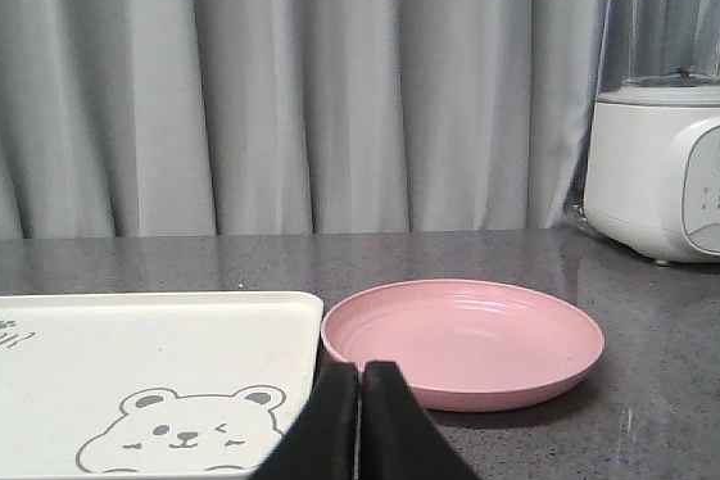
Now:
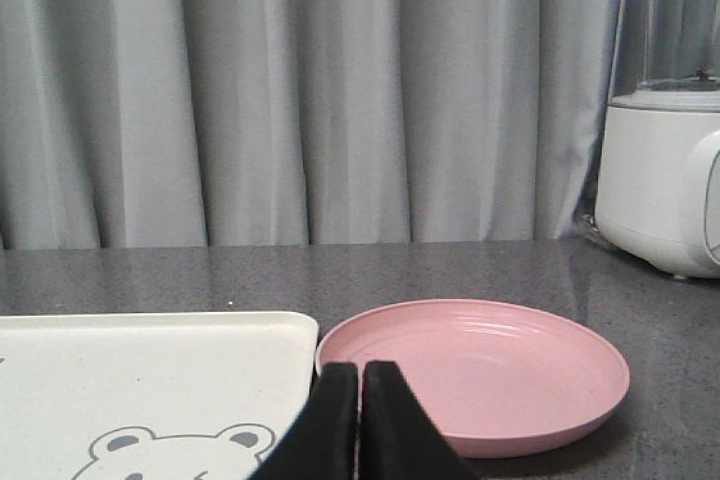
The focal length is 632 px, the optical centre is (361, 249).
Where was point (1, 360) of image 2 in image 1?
[33, 333]
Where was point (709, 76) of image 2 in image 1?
[689, 73]
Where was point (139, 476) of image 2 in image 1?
[166, 428]
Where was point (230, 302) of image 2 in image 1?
[240, 284]
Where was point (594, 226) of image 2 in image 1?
[583, 216]
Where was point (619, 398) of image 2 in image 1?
[593, 360]
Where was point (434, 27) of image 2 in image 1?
[431, 28]
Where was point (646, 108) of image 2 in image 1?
[630, 103]
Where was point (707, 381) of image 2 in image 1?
[678, 351]
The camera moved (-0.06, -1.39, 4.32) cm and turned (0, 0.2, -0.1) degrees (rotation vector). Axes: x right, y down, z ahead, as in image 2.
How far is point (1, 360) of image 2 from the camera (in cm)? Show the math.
Match in image 1: (33, 333)
Lens distortion: small
With the camera's turn undone = (33, 333) rotated by (0, -0.2, 0.1) degrees = (30, 333)
Parallax in x = 30 - 1 = 29 px
Pixels from centre = 30 - 361 = -331 px
Depth = (focal length * move right - pixels from centre * move ahead) / parallax = (632 * (-0.06) - (-331) * 4.32) / 29 = (-37.92 - (-1429.92)) / 29 = 1392 / 29 = 48.0 cm
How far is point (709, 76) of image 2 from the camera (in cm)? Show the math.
Match in image 1: (689, 73)
Lens distortion: small
With the camera's turn undone = (689, 73) rotated by (0, -0.2, 0.1) degrees = (687, 74)
Parallax in x = 687 - 709 = -22 px
Pixels from centre = 687 - 361 = 326 px
Depth = (focal length * move right - pixels from centre * move ahead) / parallax = (632 * (-0.06) - 326 * 4.32) / (-22) = (-37.92 - 1408.32) / (-22) = -1446.24 / (-22) = 65.7 cm
